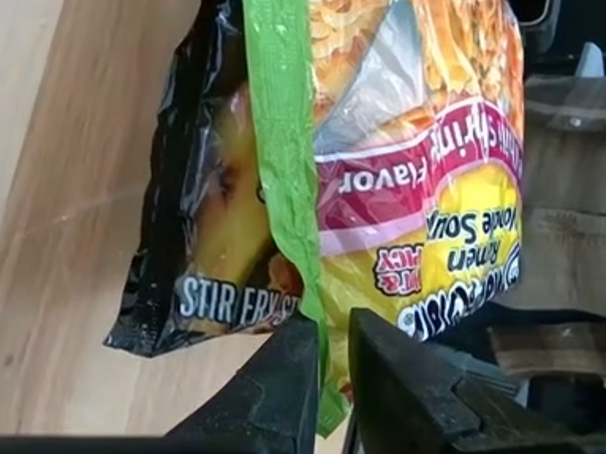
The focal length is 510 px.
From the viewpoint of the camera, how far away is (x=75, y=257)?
0.115 meters

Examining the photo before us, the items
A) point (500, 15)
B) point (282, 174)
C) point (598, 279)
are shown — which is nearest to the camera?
point (282, 174)

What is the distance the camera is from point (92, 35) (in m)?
0.113

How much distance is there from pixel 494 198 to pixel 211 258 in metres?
0.087

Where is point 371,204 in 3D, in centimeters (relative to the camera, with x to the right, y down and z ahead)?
(1.5, -0.5, 11.8)

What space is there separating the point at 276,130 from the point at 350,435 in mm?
186

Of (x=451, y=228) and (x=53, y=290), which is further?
(x=451, y=228)

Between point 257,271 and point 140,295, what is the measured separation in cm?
2.6

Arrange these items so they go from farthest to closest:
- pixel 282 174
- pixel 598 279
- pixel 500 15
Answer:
pixel 598 279 > pixel 500 15 > pixel 282 174

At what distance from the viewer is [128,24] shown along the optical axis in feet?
0.394

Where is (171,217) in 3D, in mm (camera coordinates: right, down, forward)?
(-28, -2, 110)

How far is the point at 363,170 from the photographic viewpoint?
4.60 inches

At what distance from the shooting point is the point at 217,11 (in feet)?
0.373

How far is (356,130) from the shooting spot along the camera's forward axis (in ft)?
0.381

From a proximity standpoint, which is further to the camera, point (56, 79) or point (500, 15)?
point (500, 15)

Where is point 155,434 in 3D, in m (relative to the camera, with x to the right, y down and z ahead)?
(-0.042, 0.059, 0.141)

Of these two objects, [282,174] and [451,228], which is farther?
[451,228]

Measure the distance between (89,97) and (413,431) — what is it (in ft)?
0.315

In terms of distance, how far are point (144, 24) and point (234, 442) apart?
114 mm

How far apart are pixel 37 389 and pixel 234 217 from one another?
0.192 feet

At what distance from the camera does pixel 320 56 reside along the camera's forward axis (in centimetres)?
11.1

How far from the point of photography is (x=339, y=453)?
23.5 centimetres

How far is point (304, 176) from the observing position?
10.6 centimetres
